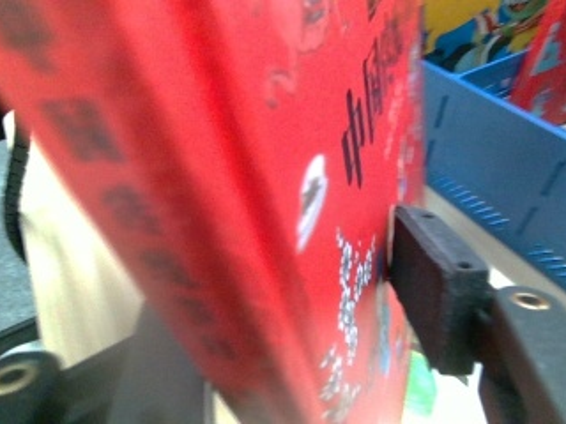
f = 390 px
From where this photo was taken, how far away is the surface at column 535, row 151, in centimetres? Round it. 21 centimeters
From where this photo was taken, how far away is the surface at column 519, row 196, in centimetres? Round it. 23 centimeters
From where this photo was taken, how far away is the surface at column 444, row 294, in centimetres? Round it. 7 centimeters
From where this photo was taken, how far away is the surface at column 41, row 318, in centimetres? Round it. 24 centimeters
